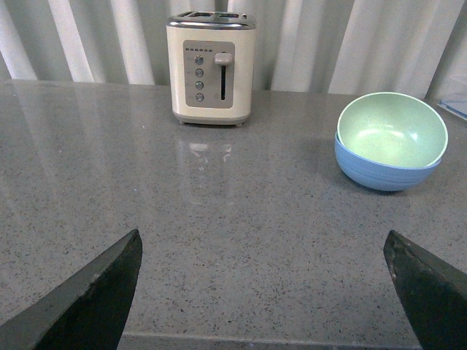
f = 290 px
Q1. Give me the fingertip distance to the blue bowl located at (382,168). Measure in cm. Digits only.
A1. 29.1

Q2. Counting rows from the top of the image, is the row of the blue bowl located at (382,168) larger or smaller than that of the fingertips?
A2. smaller

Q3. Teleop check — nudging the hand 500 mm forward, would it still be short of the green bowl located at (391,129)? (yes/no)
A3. no

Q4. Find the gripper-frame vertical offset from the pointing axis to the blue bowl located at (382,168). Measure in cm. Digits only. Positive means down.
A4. 8.9

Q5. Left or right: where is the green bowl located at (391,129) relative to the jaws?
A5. right

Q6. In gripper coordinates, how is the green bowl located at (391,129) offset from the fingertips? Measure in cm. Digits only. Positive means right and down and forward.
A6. [22.3, 7.9, 32.5]

